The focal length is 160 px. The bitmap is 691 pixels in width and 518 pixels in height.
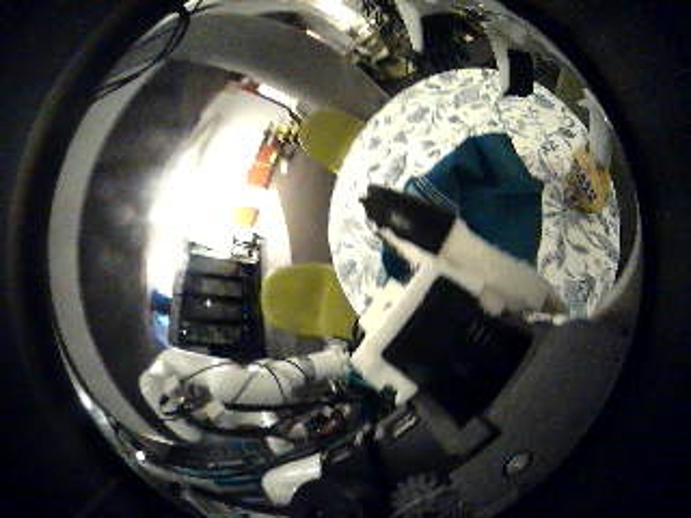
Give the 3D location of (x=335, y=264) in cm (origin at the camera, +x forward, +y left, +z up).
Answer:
(57.7, 3.3, -3.1)

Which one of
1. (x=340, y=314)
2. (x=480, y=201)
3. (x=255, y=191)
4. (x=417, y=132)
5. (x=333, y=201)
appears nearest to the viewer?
(x=480, y=201)

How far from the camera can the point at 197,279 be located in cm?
260.2

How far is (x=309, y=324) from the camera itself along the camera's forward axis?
3.439ft

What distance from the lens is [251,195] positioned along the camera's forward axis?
13.474 feet

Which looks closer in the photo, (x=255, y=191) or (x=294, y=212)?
(x=294, y=212)

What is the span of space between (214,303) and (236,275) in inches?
30.59

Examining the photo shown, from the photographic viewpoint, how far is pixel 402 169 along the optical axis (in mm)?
432

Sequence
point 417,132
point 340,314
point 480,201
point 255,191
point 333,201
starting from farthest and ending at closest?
point 255,191, point 340,314, point 333,201, point 417,132, point 480,201

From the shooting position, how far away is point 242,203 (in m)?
4.023

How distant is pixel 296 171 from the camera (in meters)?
3.135

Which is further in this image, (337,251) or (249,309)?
(249,309)

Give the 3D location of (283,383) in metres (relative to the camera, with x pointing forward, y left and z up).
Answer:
(0.339, 0.156, -0.326)

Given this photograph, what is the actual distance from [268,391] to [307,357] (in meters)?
0.229

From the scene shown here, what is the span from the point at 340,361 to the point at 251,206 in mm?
4855

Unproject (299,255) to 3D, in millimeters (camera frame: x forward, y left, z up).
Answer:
(2333, 663, -4)

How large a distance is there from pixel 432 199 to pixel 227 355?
3.904 m

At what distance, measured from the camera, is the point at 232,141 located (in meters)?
3.136

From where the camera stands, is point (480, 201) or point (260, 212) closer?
point (480, 201)

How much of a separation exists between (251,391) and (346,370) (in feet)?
1.182

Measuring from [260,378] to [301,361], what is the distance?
188 mm

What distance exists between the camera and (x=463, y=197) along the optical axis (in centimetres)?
24.0

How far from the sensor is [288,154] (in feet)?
12.388
